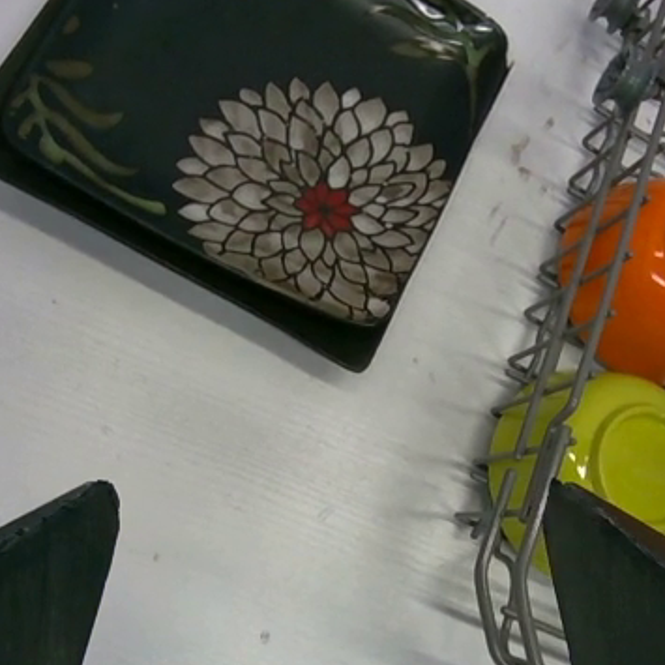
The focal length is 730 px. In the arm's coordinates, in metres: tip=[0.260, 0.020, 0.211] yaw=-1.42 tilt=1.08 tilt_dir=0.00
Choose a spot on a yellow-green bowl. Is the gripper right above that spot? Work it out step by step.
Yellow-green bowl: at (637, 452)
Where the gripper would land: (223, 557)
Error right in the image ≈ 0.179 m
Error up in the image ≈ 0.048 m
Image right, in the arm's axes = (cos(yaw), sin(yaw)) = (cos(-1.42), sin(-1.42)) = (0.150, -0.989)
Image up, in the arm's axes = (-sin(yaw), cos(yaw)) = (0.989, 0.150)
Move = error right × image right + error up × image up = 0.179 × (0.150, -0.989) + 0.048 × (0.989, 0.150) = (0.074, -0.170) m
Target = tip + move = (0.260, 0.020) + (0.074, -0.170) = (0.334, -0.150) m
Distance to move = √(0.074² + (-0.170)²) = 0.185 m
Lined up (within 0.02 m)? 0.185 ≥ 0.02, so no
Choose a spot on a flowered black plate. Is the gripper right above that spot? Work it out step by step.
Flowered black plate: at (263, 120)
Where the gripper would land: (223, 557)
Error right in the image ≈ 0.006 m
Error up in the image ≈ 0.208 m
Image right, in the arm's axes = (cos(yaw), sin(yaw)) = (cos(-1.42), sin(-1.42)) = (0.150, -0.989)
Image up, in the arm's axes = (-sin(yaw), cos(yaw)) = (0.989, 0.150)
Move = error right × image right + error up × image up = 0.006 × (0.150, -0.989) + 0.208 × (0.989, 0.150) = (0.207, 0.025) m
Target = tip + move = (0.260, 0.020) + (0.207, 0.025) = (0.467, 0.045) m
Distance to move = √(0.207² + 0.025²) = 0.209 m
Lined up (within 0.02 m)? 0.209 ≥ 0.02, so no
